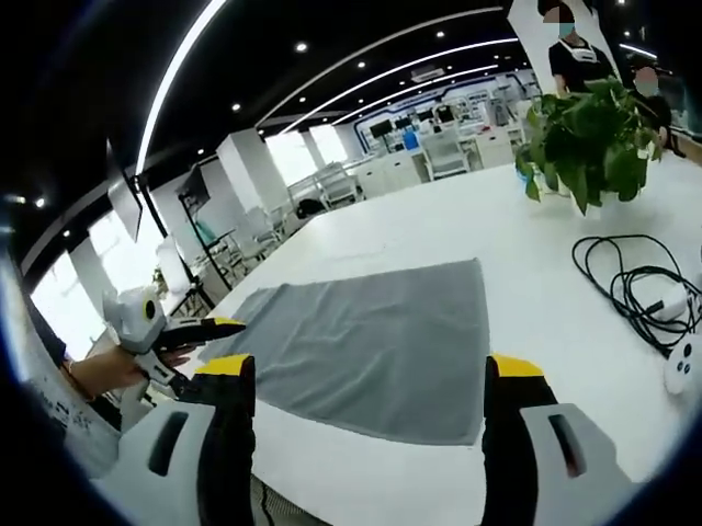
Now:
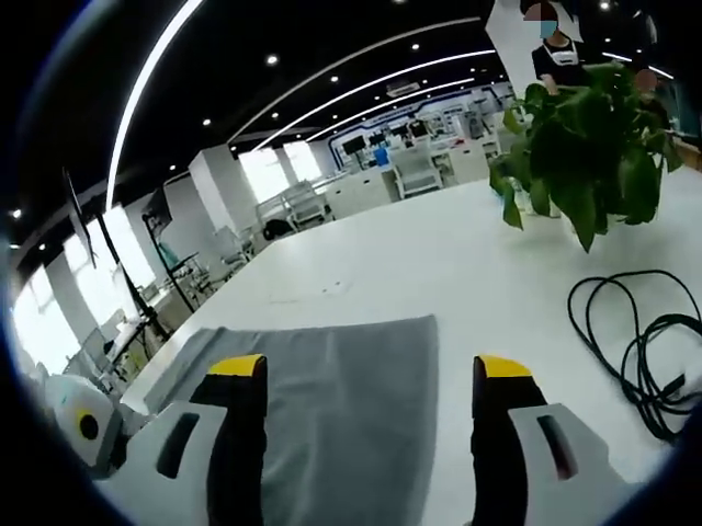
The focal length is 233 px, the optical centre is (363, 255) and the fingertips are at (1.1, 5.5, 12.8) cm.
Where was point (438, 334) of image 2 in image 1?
[482, 273]
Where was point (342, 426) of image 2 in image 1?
[407, 348]
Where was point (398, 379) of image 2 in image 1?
[454, 307]
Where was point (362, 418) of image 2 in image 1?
[424, 340]
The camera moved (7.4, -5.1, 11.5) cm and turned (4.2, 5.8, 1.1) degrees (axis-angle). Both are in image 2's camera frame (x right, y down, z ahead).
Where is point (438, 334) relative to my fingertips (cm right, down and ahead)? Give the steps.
In image 1: (482, 273)
Lens distortion: too large to triangulate
Estimated depth: about 28.6 cm
Right of the camera: about 10.1 cm
Down from the camera: about 10.6 cm
From the fingertips = (right, down, depth) - fingertips = (10.1, 10.6, 28.6) - (1.1, 5.5, 12.8) = (9.0, 5.1, 15.8) cm
Is that point where the fingertips would close? no
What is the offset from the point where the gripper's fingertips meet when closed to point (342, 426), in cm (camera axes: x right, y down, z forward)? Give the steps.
In image 1: (407, 348)
Lens distortion: too large to triangulate
Estimated depth: about 20.9 cm
Right of the camera: about -2.3 cm
Down from the camera: about 19.4 cm
From the fingertips = (right, down, depth) - fingertips = (-2.3, 19.4, 20.9) - (1.1, 5.5, 12.8) = (-3.4, 13.9, 8.1) cm
Is that point where the fingertips would close? no
